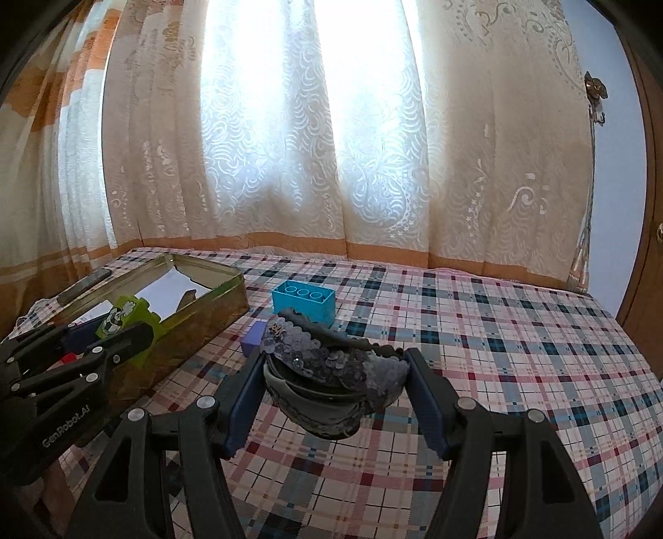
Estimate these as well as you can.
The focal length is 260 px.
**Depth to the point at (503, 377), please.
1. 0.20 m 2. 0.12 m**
1. 0.20 m

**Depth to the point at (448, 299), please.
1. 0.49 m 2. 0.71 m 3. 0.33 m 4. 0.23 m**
3. 0.33 m

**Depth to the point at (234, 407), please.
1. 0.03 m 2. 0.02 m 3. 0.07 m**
3. 0.07 m

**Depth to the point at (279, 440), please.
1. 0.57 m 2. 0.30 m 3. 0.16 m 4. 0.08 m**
3. 0.16 m

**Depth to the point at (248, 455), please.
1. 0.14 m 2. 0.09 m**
1. 0.14 m

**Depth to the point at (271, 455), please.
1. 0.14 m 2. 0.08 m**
1. 0.14 m

